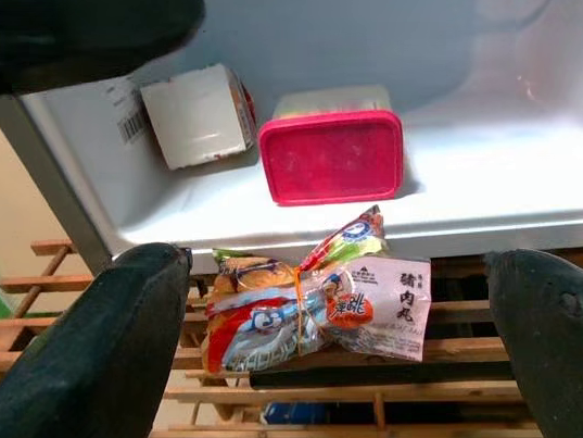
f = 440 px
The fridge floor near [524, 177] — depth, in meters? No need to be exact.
about 0.29 m

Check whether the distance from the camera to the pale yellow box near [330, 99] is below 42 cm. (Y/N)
Y

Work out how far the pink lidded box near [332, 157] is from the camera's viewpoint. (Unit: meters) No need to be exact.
about 0.29 m

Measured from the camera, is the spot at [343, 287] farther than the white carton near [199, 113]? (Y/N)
N

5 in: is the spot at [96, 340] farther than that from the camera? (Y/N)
N

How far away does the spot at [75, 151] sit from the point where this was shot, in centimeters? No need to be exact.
about 27 cm

